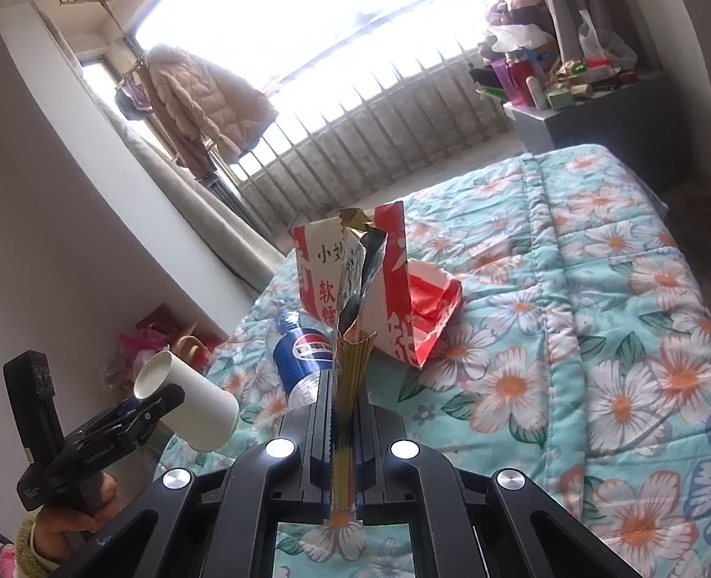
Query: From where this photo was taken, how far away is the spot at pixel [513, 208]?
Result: 35.0 cm
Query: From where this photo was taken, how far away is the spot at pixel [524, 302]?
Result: 24.9 cm
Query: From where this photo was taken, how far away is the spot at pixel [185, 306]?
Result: 128.5 cm
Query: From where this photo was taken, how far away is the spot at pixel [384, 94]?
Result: 193.0 cm
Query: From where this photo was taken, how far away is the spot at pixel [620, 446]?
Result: 13.4 cm
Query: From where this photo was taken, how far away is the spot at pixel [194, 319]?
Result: 132.4 cm
